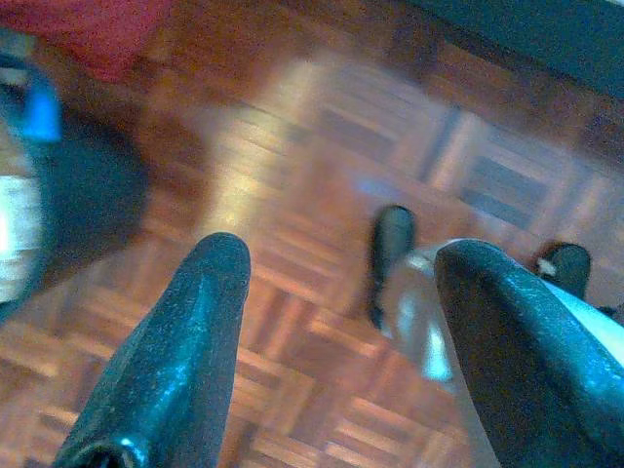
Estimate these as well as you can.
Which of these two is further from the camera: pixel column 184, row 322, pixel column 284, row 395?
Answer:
pixel column 284, row 395
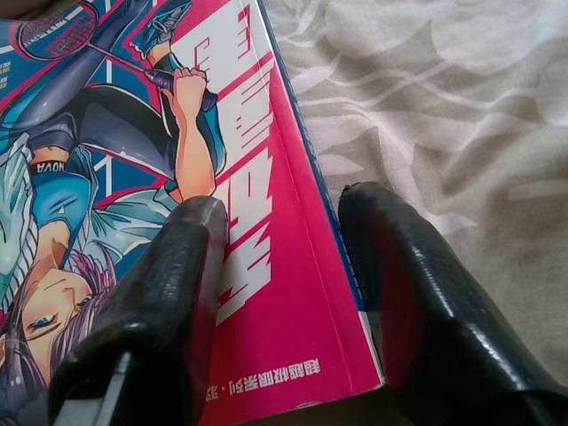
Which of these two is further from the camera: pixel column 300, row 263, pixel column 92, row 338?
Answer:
pixel column 300, row 263
